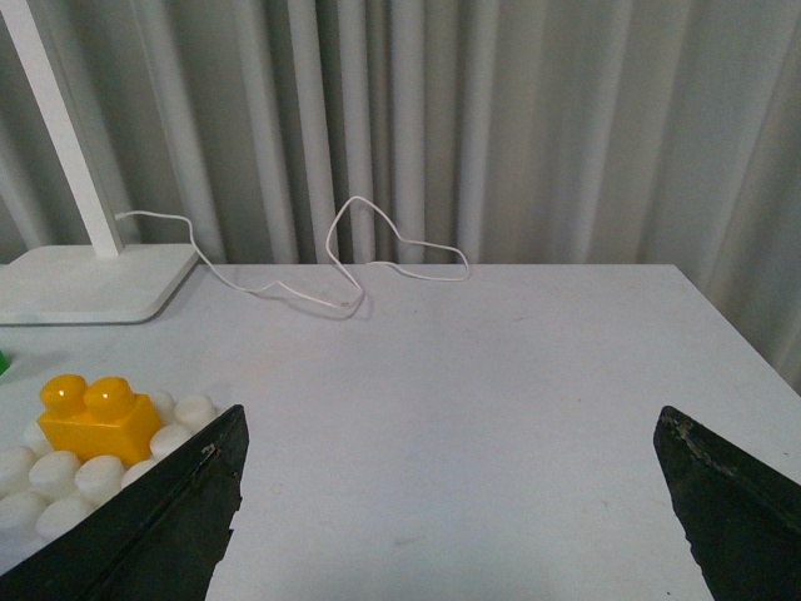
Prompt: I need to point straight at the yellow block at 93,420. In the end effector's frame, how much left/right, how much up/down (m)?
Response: Left 0.19 metres and down 0.14 metres.

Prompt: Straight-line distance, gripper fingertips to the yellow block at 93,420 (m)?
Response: About 0.28 metres.

